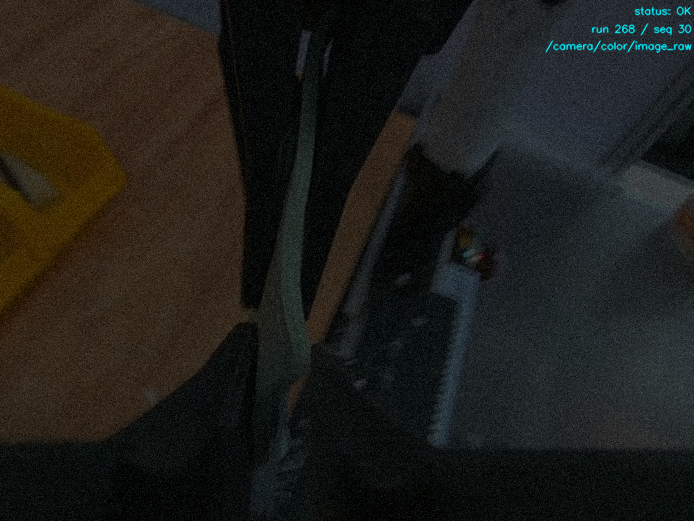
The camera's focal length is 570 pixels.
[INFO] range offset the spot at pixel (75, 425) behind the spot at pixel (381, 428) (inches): 14.0
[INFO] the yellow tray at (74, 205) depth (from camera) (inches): 20.6
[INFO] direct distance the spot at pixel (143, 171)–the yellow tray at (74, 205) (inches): 4.9
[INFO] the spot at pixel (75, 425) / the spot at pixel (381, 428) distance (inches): 17.2
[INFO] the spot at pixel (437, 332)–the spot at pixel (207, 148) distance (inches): 13.7
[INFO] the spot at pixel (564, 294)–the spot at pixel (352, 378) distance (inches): 12.2
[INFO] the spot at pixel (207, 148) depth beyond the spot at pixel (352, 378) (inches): 5.4
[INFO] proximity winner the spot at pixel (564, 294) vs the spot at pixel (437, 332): spot at pixel (437, 332)
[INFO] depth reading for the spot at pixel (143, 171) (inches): 25.0
